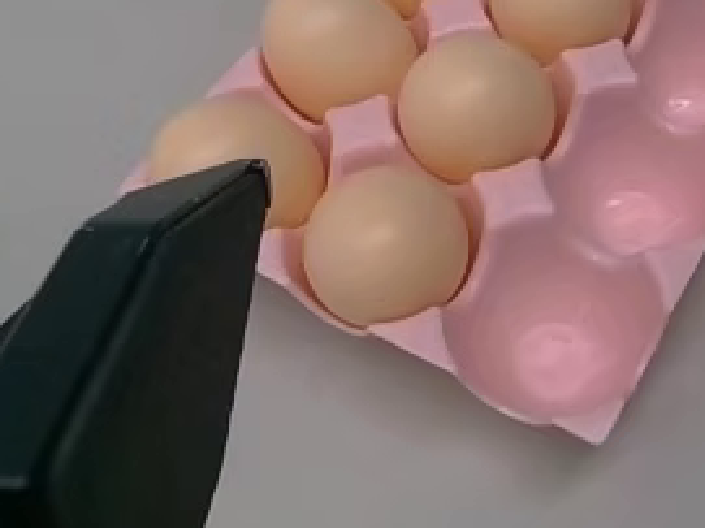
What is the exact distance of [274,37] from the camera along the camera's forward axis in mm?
269

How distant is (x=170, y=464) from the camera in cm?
8.0

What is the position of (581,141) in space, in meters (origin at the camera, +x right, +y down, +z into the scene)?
(0.058, -0.031, 0.253)

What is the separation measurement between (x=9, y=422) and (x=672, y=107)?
9.49 inches

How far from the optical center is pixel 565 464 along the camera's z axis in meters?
0.232

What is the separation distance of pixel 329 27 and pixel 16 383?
0.681 ft

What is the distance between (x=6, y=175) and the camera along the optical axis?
0.304 meters

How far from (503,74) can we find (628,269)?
0.056 m

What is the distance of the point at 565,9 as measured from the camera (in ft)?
0.839

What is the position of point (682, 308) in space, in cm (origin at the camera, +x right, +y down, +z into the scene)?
(8.3, 1.1, 25.1)

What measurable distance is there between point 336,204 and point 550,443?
7.3 cm

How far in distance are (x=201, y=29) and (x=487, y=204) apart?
5.41 inches

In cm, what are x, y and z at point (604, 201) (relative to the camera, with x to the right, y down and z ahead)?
(6.5, -1.6, 26.0)

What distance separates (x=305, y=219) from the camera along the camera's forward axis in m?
0.252

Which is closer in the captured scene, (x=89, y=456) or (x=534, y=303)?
(x=89, y=456)

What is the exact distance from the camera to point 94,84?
32.2cm

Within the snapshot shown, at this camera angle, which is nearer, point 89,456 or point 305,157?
point 89,456

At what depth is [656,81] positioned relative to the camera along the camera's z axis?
0.896 feet

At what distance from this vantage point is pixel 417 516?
231mm

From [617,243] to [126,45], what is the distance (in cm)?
17.0
